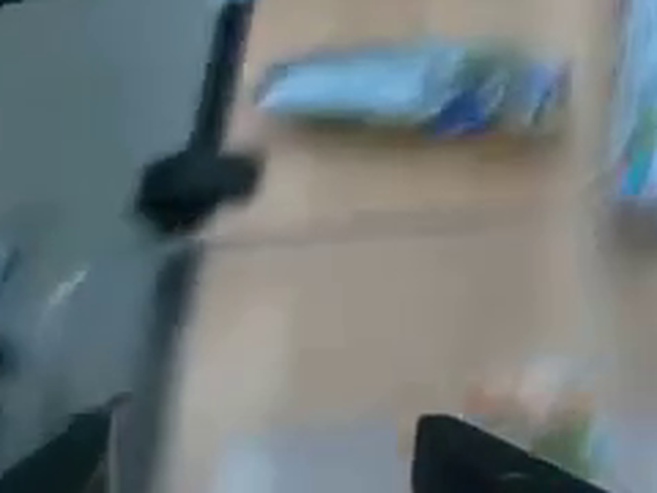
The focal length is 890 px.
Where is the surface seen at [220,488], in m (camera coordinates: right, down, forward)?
(-0.040, 0.088, 0.319)

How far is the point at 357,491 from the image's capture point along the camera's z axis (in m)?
0.31

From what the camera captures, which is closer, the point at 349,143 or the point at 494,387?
the point at 494,387

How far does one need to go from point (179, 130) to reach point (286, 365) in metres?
0.14

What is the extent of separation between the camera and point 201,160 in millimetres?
404

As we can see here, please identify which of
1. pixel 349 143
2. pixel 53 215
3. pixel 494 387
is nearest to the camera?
pixel 494 387

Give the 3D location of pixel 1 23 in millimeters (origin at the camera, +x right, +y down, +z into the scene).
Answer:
(-789, -540, 2085)

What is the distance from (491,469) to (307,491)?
22.9 cm

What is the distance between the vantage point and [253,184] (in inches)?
15.51

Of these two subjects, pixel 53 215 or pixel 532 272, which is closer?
pixel 532 272

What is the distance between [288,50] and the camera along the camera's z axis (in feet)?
1.42

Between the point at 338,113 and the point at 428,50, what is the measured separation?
1.77 inches

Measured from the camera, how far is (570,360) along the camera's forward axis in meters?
0.31

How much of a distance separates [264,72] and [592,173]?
0.468 ft

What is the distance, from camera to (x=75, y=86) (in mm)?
1874

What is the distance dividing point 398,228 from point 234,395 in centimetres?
9.2

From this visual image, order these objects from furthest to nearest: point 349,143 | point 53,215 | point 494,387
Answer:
point 53,215
point 349,143
point 494,387

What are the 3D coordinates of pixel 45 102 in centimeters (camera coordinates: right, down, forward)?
(-61.1, -31.1, 187.3)

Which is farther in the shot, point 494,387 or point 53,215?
point 53,215

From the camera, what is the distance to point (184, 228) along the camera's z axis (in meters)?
0.39

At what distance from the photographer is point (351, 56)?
380mm

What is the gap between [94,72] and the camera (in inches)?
73.90

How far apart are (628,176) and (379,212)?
0.09 meters
